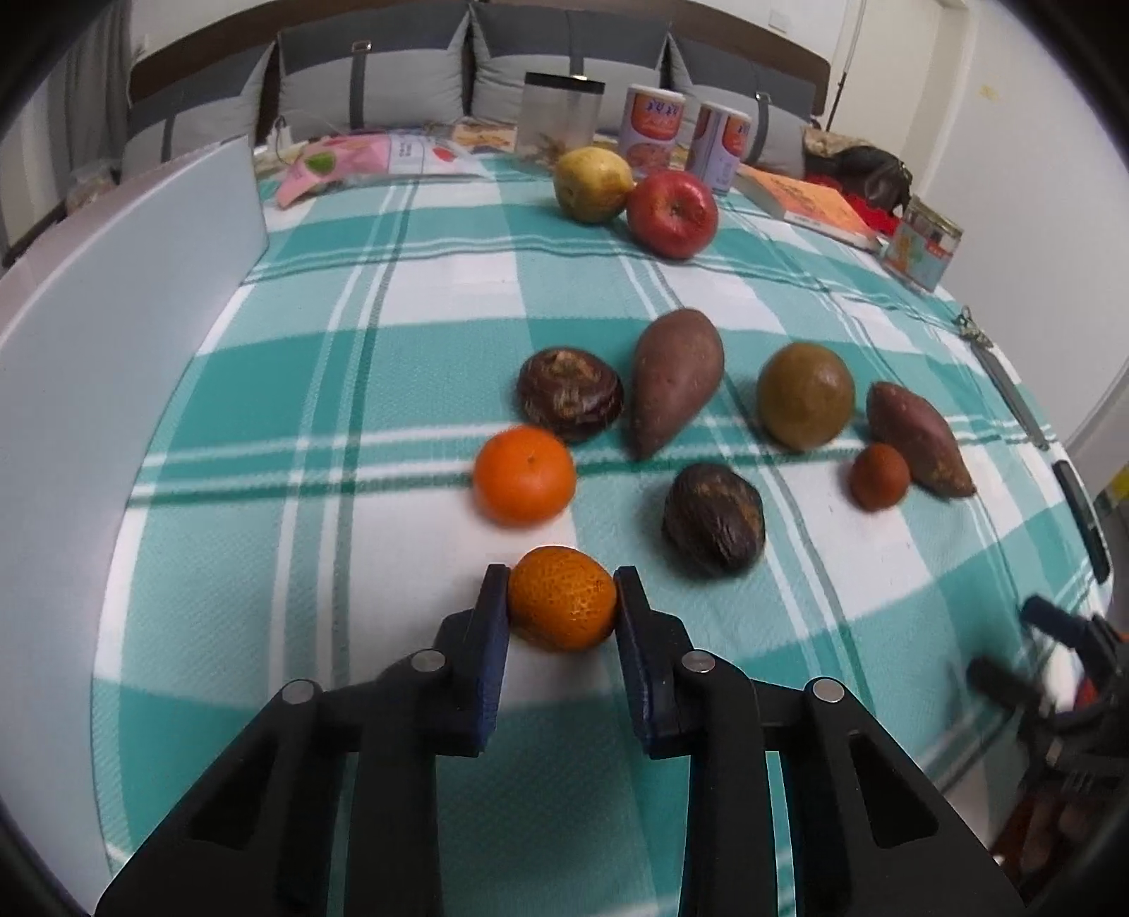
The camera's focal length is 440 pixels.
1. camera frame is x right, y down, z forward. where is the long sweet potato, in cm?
(4.3, -3.3, 16.0)
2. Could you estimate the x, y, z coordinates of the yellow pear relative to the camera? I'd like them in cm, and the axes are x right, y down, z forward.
(2.3, -20.4, 26.7)
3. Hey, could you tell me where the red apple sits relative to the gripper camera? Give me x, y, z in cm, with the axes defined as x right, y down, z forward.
(7.9, -17.8, 25.9)
